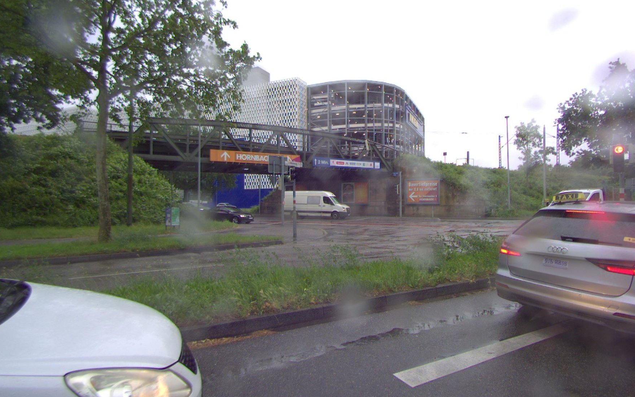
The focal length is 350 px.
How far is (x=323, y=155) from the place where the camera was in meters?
37.8

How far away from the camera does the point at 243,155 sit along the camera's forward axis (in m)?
33.6

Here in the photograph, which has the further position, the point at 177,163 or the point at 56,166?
the point at 177,163

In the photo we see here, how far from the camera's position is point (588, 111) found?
53.3 m

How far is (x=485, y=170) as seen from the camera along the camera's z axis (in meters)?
47.9

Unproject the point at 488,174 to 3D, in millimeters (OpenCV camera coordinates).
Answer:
(22231, -3013, 45690)

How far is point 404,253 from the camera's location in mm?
6257

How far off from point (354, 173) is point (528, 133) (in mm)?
23324

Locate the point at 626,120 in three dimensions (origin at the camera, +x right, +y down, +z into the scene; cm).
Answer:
(4387, -1060, 4953)

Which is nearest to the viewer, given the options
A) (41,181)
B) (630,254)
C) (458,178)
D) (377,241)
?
(630,254)

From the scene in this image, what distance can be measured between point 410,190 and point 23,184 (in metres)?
34.2

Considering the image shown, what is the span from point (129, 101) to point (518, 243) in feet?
54.6

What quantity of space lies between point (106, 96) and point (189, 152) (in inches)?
792

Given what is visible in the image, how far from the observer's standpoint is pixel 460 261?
693cm

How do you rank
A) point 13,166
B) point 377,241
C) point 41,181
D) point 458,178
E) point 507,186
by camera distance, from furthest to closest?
point 507,186
point 458,178
point 41,181
point 13,166
point 377,241

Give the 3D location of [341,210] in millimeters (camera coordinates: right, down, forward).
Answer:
(2255, 1009, 32608)

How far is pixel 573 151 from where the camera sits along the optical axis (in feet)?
190

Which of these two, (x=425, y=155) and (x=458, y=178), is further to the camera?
(x=425, y=155)

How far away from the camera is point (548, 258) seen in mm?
3778

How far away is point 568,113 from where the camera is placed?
53.9 metres

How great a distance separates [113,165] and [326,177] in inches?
1079

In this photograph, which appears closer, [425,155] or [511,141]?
[425,155]

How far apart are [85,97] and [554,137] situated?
6803 centimetres
